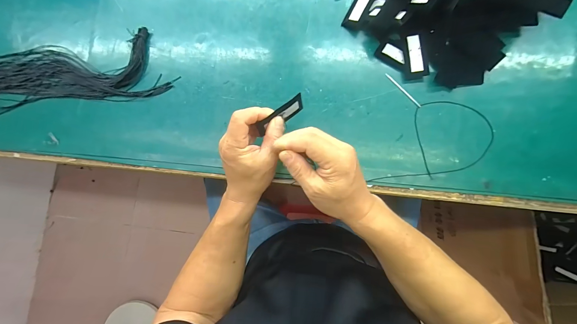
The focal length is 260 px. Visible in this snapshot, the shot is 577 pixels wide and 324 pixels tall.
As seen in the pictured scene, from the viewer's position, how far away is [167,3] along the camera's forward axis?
1.451 feet

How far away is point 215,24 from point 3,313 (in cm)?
146.2

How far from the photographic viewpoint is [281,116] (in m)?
0.335

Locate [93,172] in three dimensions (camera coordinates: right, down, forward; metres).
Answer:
(-0.963, 0.052, 1.258)

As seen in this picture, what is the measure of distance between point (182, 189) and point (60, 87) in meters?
0.989

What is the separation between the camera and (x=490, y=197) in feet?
1.210

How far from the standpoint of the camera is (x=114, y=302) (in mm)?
1194

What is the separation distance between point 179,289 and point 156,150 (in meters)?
0.222

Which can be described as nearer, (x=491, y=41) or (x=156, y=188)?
(x=491, y=41)

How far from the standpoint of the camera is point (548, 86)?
375 mm

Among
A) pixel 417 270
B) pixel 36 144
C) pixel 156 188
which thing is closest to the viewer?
pixel 417 270

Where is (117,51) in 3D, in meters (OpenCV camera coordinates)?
(-0.292, -0.189, 0.436)

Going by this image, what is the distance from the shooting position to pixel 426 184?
37.6 cm

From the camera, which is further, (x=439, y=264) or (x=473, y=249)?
(x=473, y=249)

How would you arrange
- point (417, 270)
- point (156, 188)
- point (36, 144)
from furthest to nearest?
point (156, 188), point (36, 144), point (417, 270)

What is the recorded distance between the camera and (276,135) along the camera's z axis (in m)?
0.326

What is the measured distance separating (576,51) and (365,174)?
0.357 m

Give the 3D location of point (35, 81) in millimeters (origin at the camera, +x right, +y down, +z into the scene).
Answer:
(-435, -139, 439)

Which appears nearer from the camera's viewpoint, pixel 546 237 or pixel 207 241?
pixel 207 241

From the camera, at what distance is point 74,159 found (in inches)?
16.81

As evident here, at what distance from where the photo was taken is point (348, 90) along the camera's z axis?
15.74 inches

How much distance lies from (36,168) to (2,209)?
0.210m

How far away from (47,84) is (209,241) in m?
0.399
